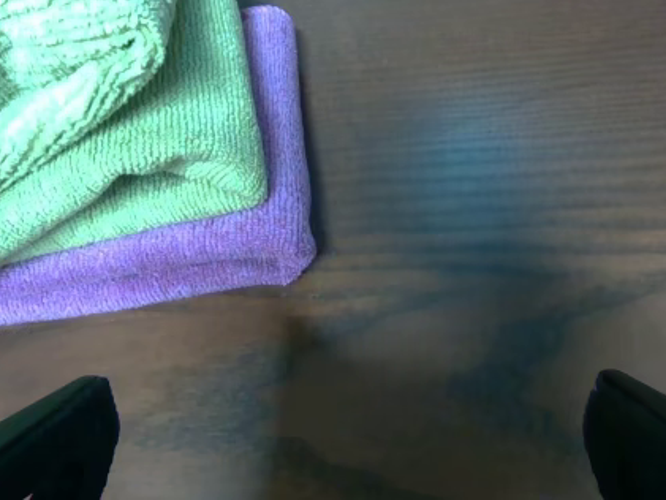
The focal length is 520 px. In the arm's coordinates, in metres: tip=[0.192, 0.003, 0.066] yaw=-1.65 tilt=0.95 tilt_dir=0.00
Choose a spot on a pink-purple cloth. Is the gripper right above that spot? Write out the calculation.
Pink-purple cloth: pixel (176, 261)
Going straight down, the gripper lands at: (363, 435)
Offset right in the image: about -0.061 m
Offset up in the image: about 0.051 m
Image right, in the arm's axes = (cos(yaw), sin(yaw)) = (cos(-1.65), sin(-1.65)) = (-0.079, -0.997)
Image up, in the arm's axes = (-sin(yaw), cos(yaw)) = (0.997, -0.079)
Move = offset right * image right + offset up * image up = -0.061 * (-0.079, -0.997) + 0.051 * (0.997, -0.079) = (0.056, 0.057) m
Goal = tip + move = (0.192, 0.003) + (0.056, 0.057) = (0.248, 0.060) m
Length of the move = sqrt(0.056^2 + 0.057^2) = 0.080 m
Lined up (within 0.02 m)? 0.080 >= 0.02, so no
